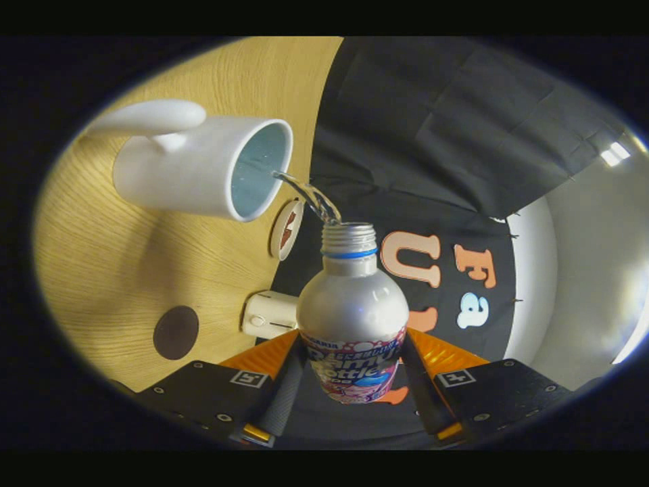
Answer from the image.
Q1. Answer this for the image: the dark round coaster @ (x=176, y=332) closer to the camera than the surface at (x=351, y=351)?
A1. nope

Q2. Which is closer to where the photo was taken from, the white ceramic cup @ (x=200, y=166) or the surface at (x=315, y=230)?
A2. white ceramic cup @ (x=200, y=166)

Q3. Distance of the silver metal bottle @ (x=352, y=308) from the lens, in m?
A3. 0.101

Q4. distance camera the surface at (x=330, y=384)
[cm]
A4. 11.6

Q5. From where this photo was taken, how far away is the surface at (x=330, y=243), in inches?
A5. 4.3

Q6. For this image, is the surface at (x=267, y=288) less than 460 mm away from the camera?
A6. nope

